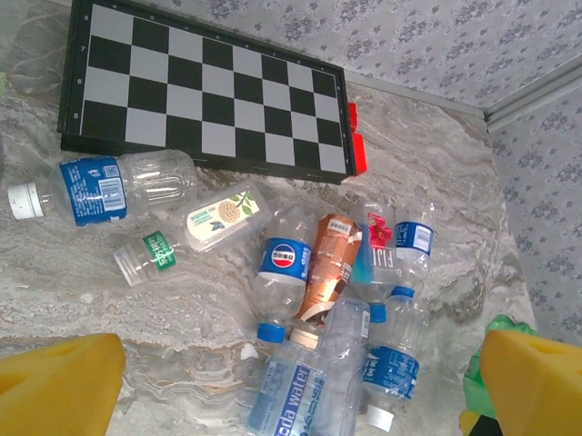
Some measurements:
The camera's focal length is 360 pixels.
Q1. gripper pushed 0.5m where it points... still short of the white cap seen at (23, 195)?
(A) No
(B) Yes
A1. A

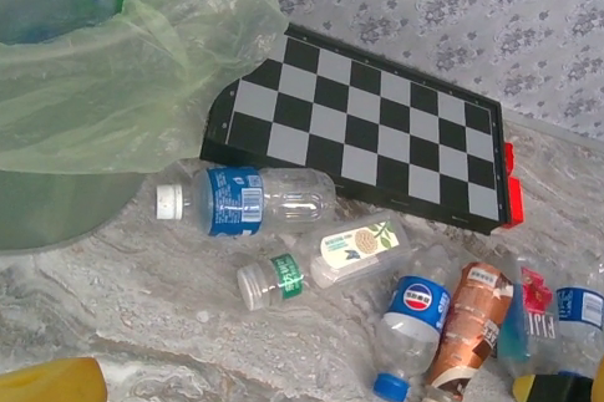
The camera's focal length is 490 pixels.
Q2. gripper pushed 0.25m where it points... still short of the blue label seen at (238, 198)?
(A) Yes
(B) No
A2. A

